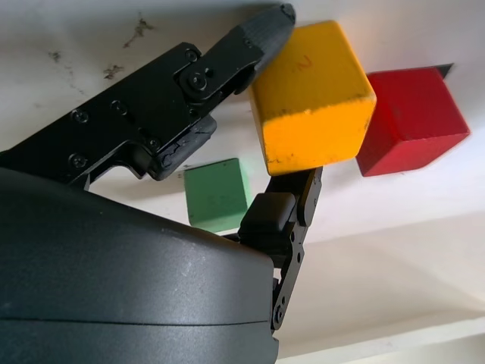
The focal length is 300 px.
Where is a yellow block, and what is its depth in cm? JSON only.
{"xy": [314, 96], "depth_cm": 12.0}
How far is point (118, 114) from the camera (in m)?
0.078
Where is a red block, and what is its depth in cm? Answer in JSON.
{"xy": [418, 123], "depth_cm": 16.7}
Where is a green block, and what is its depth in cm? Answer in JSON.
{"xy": [216, 187], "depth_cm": 24.4}
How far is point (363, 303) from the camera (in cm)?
65.9
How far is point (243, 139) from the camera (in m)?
0.227
